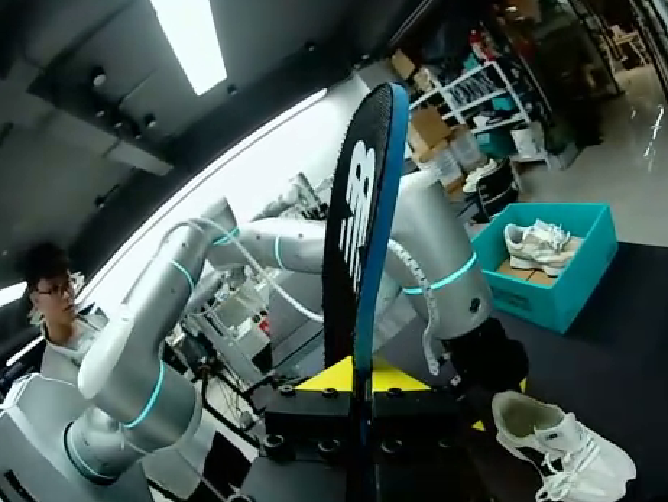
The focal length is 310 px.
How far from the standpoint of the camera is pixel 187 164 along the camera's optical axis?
4292mm

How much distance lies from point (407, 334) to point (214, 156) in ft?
14.472

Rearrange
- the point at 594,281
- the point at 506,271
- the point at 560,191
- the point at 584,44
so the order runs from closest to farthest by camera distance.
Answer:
1. the point at 594,281
2. the point at 506,271
3. the point at 560,191
4. the point at 584,44

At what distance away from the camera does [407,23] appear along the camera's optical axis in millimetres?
3546

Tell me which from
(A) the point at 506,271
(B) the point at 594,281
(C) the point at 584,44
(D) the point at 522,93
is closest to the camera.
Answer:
(B) the point at 594,281

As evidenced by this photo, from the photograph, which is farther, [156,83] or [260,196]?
[260,196]

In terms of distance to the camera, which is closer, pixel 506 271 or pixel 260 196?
pixel 506 271

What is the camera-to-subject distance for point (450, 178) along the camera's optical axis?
2.758 m

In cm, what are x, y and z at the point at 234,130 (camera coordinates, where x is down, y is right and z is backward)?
(-187.7, -160.2, -437.7)

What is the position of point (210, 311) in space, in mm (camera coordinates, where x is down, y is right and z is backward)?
(440, -908, -2063)

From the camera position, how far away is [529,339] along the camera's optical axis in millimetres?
552

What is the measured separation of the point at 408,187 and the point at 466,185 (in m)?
1.578

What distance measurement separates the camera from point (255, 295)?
4.263 meters

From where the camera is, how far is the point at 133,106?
2.684 m

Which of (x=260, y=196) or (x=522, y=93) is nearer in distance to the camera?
(x=522, y=93)

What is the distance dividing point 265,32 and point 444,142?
2.731 metres

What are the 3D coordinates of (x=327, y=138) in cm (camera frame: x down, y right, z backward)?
(-180.9, -12.8, -465.8)

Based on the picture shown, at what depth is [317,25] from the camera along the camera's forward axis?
3648 millimetres

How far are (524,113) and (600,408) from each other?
3.368 metres

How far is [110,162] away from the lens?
10.905ft

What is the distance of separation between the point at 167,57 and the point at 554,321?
363.3 centimetres

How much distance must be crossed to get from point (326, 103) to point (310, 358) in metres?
4.408

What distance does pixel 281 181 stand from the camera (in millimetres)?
4588
